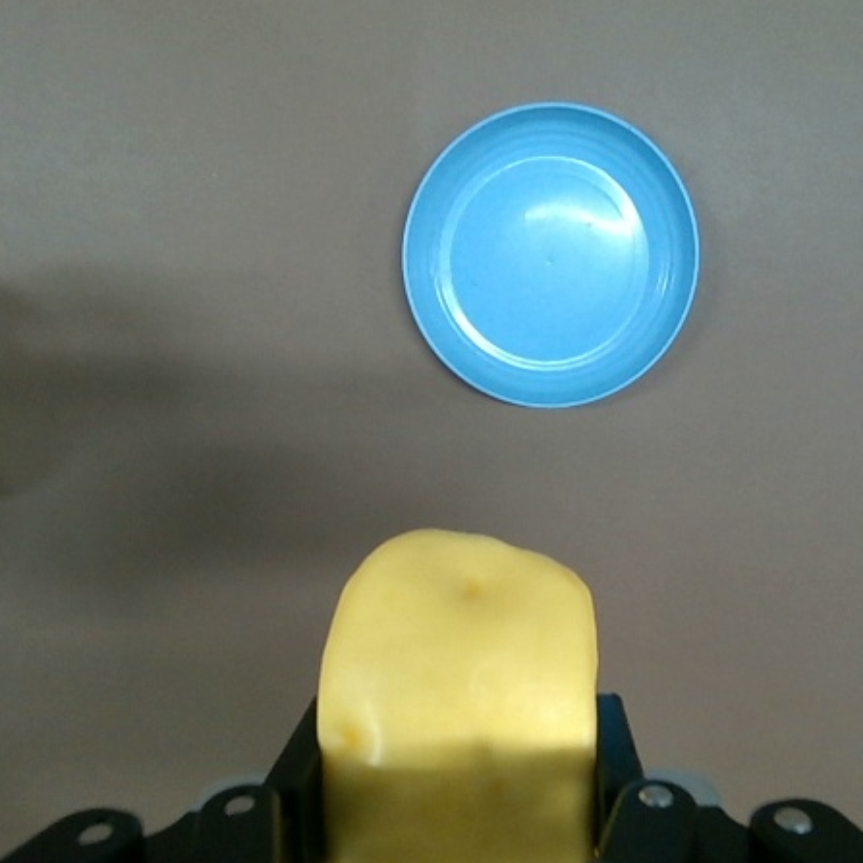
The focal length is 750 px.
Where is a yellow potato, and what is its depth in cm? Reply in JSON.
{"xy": [458, 684], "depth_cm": 12.7}
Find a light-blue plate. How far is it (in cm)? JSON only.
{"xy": [553, 242], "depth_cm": 50.6}
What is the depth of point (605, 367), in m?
0.518
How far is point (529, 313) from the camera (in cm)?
51.7
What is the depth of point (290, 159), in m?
0.502
